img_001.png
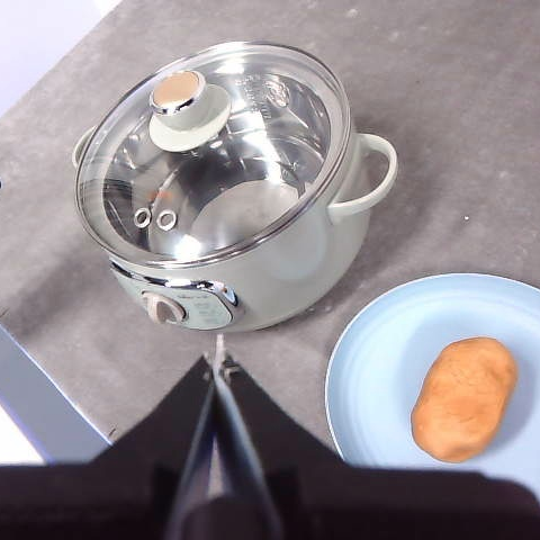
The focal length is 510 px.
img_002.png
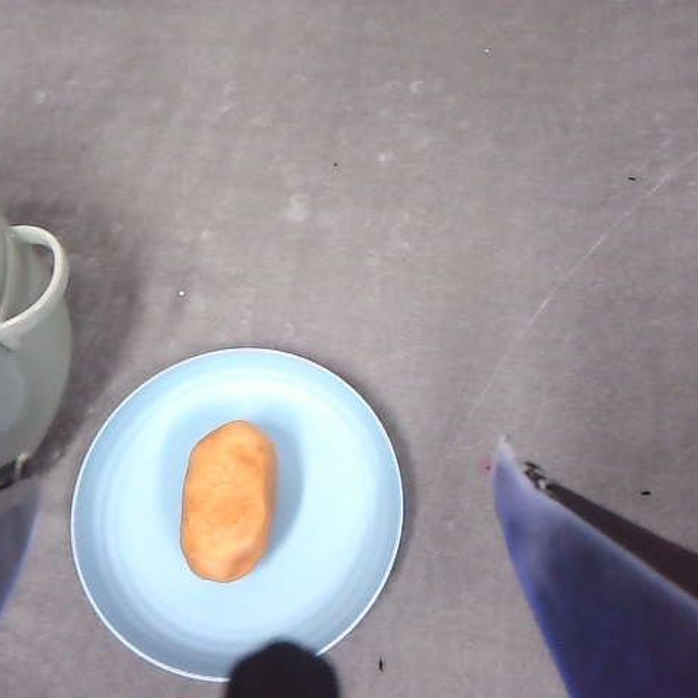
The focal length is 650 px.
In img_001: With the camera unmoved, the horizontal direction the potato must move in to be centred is left.
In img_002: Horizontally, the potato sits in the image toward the left.
